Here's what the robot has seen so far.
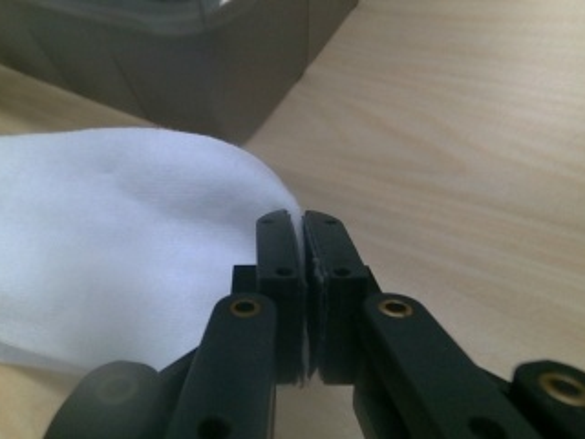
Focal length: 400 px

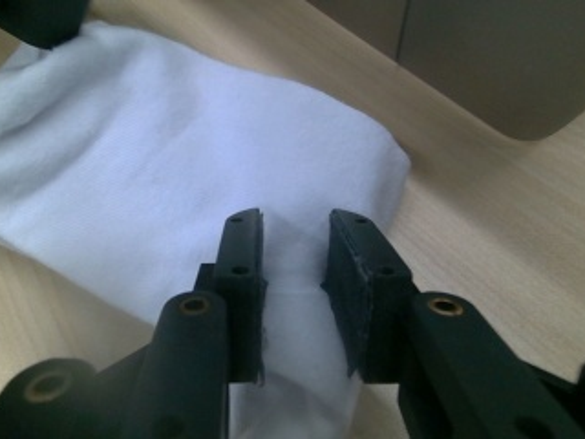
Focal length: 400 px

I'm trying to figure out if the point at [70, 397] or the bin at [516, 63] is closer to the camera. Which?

point at [70, 397]

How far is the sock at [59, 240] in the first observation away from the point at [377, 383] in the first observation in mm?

115

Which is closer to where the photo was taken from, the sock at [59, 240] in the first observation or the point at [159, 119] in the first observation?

sock at [59, 240] in the first observation

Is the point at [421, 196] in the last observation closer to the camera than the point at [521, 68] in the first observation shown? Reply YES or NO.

YES.

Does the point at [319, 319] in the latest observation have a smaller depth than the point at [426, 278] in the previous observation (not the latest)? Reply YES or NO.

YES.

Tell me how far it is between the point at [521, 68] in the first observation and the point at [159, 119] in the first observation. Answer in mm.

190

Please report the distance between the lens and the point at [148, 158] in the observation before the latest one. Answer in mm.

126

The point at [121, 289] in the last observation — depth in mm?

101

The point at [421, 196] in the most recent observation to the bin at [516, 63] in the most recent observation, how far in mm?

44

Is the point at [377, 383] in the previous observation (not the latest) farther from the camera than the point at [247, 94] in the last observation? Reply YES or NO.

NO.

